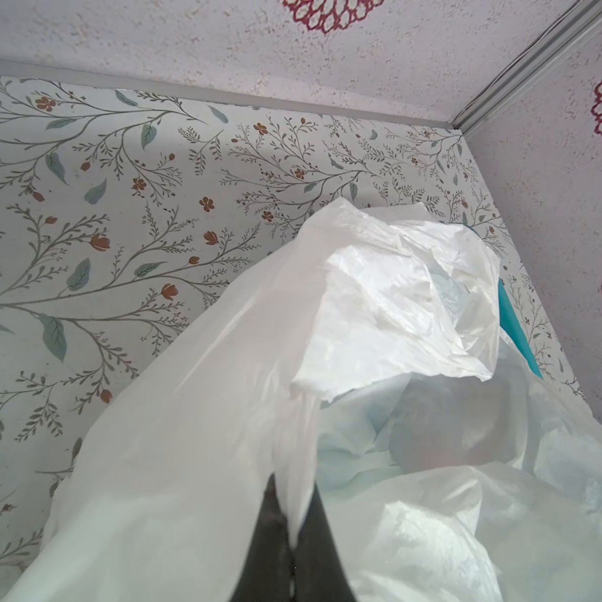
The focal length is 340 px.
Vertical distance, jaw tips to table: 9.1 inches
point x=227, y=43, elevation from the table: 1.6 inches
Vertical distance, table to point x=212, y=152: 0.0 inches
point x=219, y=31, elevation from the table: 2.0 inches
